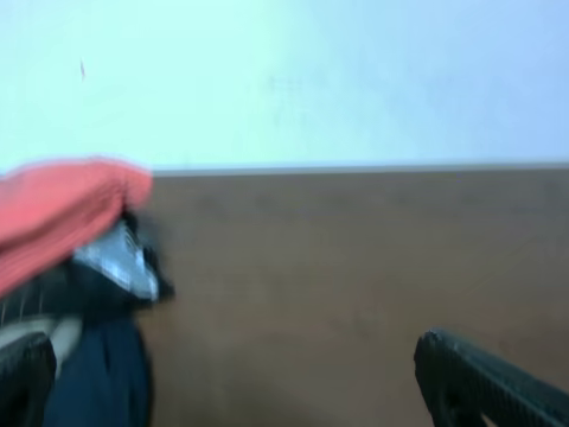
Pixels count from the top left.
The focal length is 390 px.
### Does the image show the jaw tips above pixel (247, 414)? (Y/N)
Y.

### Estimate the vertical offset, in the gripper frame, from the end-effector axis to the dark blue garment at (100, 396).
157 millimeters down.

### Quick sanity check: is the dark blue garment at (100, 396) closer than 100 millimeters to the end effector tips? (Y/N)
N.

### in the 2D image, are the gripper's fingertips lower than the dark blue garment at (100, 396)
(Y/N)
N.

